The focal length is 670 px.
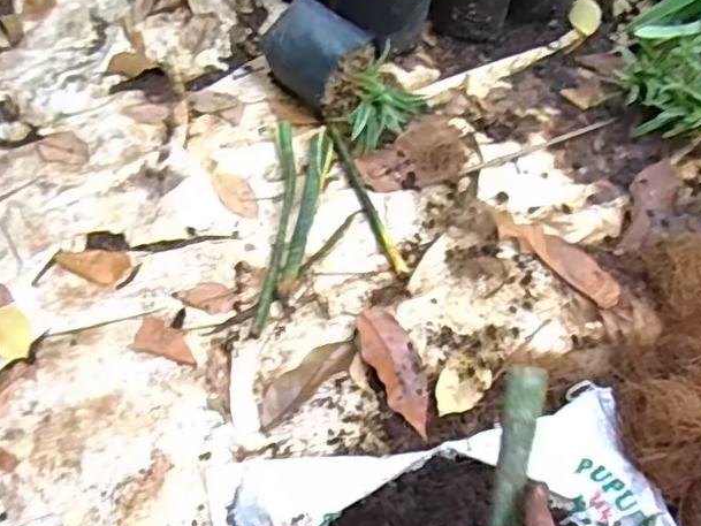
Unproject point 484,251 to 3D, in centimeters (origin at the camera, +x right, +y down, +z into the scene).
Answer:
(16.8, -1.4, 84.3)

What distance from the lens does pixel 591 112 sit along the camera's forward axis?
974 mm

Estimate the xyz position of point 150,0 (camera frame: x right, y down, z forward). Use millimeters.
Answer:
(-301, -393, 1027)

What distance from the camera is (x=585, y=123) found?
0.967 meters

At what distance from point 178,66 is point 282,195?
0.263 meters

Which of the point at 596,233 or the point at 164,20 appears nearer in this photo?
the point at 596,233

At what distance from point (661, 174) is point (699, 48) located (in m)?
0.168

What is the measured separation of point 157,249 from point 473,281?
387 mm

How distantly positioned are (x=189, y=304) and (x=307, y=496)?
0.865 ft

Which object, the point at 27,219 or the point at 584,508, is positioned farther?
the point at 27,219

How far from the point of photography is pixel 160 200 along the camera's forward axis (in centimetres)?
83.8

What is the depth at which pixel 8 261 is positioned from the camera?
31.58 inches

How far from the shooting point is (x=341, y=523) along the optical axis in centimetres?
66.9

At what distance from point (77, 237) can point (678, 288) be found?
0.716 m

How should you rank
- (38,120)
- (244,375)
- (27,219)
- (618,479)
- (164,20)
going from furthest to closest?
1. (164,20)
2. (38,120)
3. (27,219)
4. (244,375)
5. (618,479)

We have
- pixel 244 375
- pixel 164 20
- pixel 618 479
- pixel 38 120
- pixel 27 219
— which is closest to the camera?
pixel 618 479

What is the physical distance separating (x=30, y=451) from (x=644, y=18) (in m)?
0.992

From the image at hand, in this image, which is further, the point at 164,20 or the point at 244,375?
the point at 164,20

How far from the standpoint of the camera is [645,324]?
31.34 inches

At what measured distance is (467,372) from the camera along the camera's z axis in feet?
2.507

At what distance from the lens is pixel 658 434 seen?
0.646m

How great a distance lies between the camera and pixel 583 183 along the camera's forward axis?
91.2 centimetres

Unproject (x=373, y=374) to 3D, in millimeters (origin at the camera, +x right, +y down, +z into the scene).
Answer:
(26, 127, 754)
